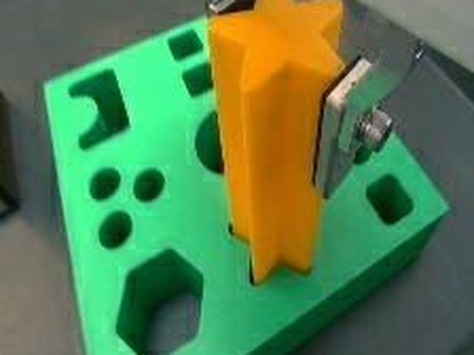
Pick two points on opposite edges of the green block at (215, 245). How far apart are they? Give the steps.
Physical size: about 23.2 cm
Edge pixels: (84, 69), (291, 347)
Apparent size = sqrt((291 - 84)^2 + (347 - 69)^2) = 347 px
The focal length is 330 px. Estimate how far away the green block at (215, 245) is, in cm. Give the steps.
Distance from the camera = focal length * physical size / apparent size = 330 * 23.2 / 347 = 22.1 cm
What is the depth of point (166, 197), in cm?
21.6
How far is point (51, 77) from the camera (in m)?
0.342
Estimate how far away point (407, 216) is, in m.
0.209
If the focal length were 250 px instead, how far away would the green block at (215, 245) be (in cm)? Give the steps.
Distance from the camera = focal length * physical size / apparent size = 250 * 23.2 / 347 = 16.7 cm
